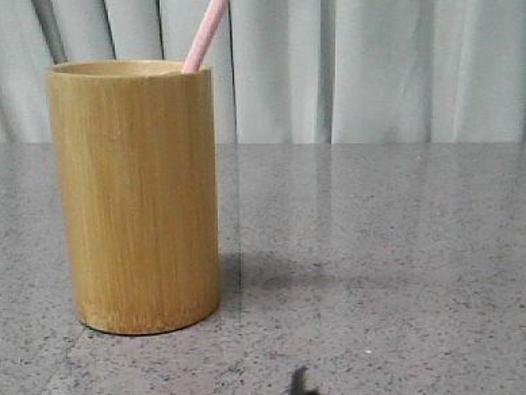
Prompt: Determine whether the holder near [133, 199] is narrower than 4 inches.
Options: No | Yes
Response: Yes

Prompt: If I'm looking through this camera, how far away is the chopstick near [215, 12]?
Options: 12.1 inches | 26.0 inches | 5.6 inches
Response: 12.1 inches

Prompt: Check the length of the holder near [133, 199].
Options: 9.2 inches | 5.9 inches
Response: 5.9 inches

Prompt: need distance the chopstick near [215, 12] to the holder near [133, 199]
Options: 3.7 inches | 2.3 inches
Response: 3.7 inches

